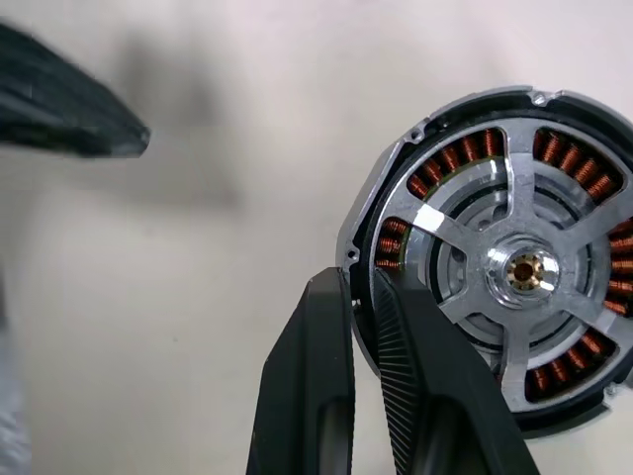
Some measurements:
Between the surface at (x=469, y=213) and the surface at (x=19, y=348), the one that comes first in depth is the surface at (x=469, y=213).
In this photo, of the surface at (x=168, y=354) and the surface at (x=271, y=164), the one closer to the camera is the surface at (x=168, y=354).
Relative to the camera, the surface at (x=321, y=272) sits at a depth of 8.4 centimetres.
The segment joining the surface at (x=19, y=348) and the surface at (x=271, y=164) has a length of 11.6 centimetres.
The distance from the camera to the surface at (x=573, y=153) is 9.4 centimetres.
